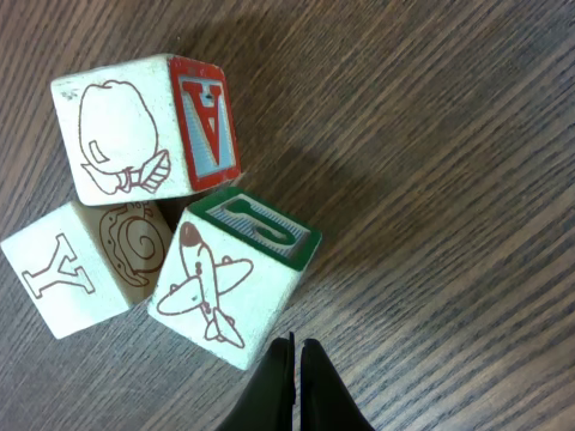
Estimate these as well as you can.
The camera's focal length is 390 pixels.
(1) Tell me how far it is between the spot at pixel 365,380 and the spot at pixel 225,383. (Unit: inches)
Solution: ~1.9 in
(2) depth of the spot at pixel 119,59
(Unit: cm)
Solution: Somewhere near 11.3 cm.
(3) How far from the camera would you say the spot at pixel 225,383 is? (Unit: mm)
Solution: 133 mm or so.
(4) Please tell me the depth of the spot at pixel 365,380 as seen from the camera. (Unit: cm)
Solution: Roughly 11.9 cm from the viewpoint.
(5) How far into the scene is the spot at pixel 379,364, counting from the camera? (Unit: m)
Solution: Close to 0.116 m.
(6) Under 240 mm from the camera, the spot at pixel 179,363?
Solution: yes
